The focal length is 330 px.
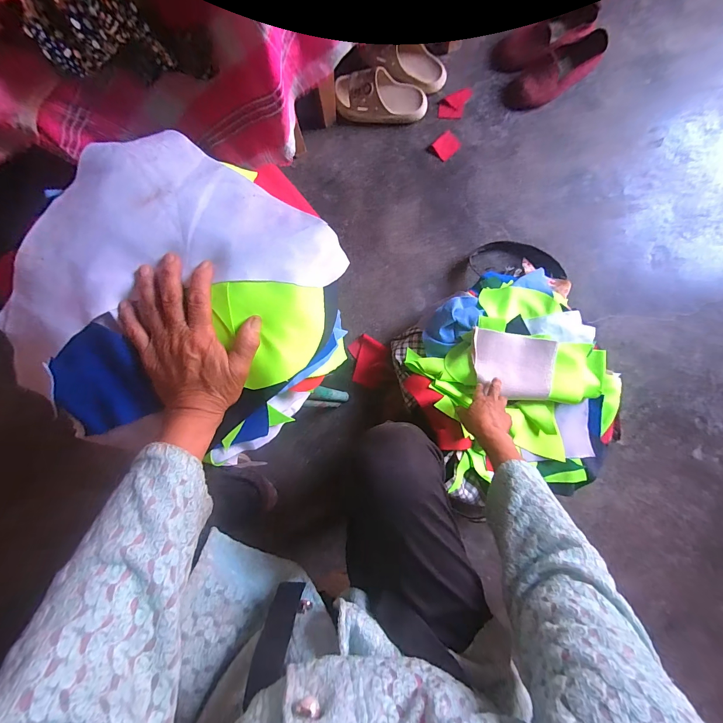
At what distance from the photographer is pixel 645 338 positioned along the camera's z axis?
2.570 feet

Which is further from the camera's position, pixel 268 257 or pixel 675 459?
pixel 675 459

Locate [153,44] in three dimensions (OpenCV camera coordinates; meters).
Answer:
(-0.262, -0.398, 0.417)

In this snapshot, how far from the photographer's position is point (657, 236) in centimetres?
79.2

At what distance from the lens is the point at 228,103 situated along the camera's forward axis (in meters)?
0.531

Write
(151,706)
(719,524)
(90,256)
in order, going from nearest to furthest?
(151,706)
(90,256)
(719,524)

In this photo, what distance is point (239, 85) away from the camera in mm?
508

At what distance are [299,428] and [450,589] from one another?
507 mm

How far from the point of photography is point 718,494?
2.540 ft

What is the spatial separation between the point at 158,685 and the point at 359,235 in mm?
778

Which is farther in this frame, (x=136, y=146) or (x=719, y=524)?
(x=719, y=524)

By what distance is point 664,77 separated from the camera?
0.783m

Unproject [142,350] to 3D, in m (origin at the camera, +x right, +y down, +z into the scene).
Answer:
(-0.212, -0.011, 0.321)

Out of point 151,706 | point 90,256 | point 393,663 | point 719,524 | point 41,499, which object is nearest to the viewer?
point 151,706

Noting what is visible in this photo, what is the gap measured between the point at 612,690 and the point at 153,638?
298 millimetres

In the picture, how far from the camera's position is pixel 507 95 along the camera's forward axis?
797 millimetres

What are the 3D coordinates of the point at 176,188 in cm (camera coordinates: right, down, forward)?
(-18.9, -17.6, 33.9)

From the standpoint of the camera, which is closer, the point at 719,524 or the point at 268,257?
the point at 268,257

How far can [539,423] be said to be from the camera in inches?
26.97

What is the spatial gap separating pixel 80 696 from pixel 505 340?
0.706 metres

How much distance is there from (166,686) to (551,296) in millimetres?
789

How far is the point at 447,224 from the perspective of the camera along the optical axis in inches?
31.52

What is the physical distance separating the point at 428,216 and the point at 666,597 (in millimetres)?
1041
